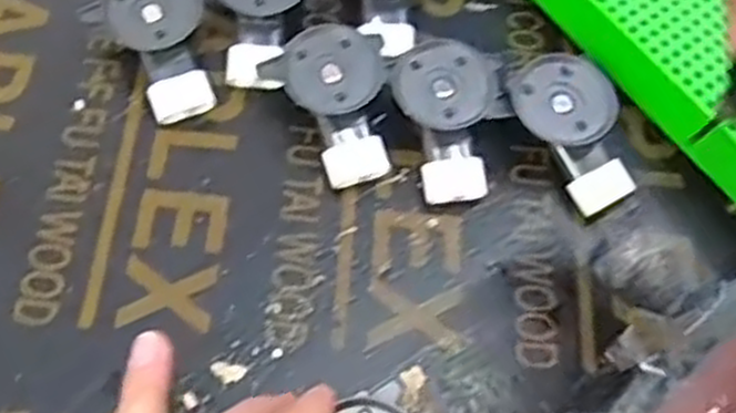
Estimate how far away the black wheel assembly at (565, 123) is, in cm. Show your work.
Edge pixels: (537, 58), (628, 198)
Actual span ≈ 7.2 cm
Span in pixels = sqrt((628 - 537)^2 + (198 - 58)^2) = 167 px
Focal length ≈ 860 px
Depth = focal length * actual span / span in pixels = 860 * 7.2 / 167 = 37.1 cm
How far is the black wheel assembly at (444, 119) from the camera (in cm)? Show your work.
Edge pixels: (434, 40), (478, 200)
Actual span ≈ 7.2 cm
Span in pixels = sqrt((478 - 434)^2 + (200 - 40)^2) = 166 px
Depth = focal length * actual span / span in pixels = 860 * 7.2 / 166 = 37.3 cm
